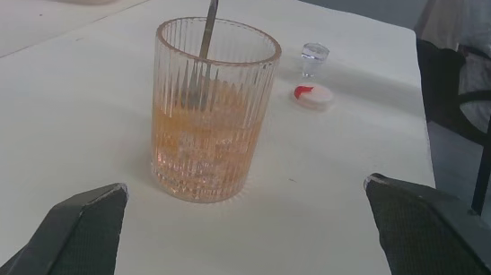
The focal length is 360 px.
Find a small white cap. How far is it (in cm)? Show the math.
Location: (316, 97)
Edges: (295, 90), (331, 102)
Size in pixels = sqrt((331 - 295)**2 + (102 - 90)**2) = 38 px
True size ~ 3.7 cm
Depth = focal length * true size / size in pixels = 360 * 3.7 / 38 = 35.1 cm
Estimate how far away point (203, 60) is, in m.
0.178
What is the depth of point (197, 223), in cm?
21.0
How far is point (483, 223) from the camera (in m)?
0.069
